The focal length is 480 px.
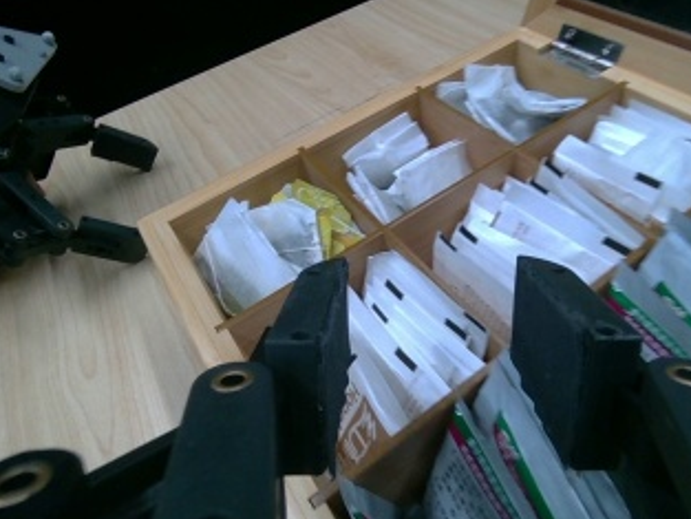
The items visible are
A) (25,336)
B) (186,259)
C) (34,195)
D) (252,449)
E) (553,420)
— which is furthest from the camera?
(25,336)

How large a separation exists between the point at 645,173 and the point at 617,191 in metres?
0.013

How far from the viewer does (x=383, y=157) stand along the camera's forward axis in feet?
0.774

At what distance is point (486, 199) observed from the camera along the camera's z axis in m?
0.195

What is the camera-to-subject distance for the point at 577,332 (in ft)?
0.233

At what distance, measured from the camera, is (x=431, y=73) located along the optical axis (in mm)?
249

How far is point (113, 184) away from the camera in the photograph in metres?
0.371

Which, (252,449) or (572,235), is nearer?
(252,449)

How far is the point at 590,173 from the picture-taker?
190 millimetres

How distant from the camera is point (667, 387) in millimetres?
60

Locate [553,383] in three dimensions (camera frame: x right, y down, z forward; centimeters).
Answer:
(3.6, 2.1, 7.9)

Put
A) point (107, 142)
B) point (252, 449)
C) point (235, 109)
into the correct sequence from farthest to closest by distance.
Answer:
point (235, 109) > point (107, 142) > point (252, 449)

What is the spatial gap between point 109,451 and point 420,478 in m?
0.157

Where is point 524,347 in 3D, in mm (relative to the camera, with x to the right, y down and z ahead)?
(36, 18, 93)

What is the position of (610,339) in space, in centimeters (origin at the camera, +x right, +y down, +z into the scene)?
(3.9, 1.2, 6.7)

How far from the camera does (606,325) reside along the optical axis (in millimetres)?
71

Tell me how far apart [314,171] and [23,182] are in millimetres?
164

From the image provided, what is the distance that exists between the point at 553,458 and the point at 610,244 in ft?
0.284

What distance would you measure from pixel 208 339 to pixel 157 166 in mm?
244

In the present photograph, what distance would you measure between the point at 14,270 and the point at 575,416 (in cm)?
36.0

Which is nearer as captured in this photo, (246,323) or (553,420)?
(553,420)

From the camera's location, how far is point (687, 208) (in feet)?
0.531
